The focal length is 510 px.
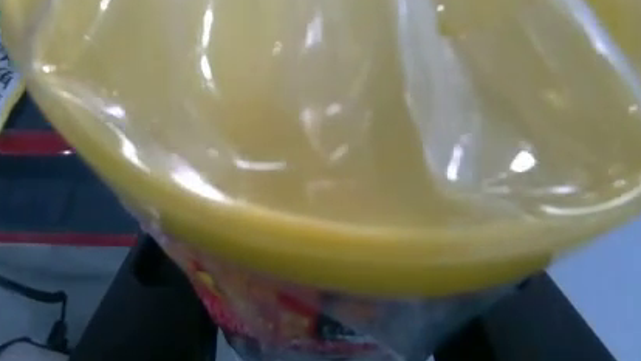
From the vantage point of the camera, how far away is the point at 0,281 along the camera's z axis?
3.547 feet

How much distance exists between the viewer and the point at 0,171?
3.505 feet

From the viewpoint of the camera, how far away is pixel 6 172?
1069 mm

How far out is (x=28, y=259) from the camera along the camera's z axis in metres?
1.103

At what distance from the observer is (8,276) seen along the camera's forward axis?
1.091m

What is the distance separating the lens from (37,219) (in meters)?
1.055

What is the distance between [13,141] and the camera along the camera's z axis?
0.706 meters

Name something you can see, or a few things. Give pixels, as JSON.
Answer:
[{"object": "dark chip can", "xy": [305, 92]}]

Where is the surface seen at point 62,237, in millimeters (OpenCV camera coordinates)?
(-561, 126, 1057)

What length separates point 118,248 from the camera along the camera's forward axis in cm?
113.2
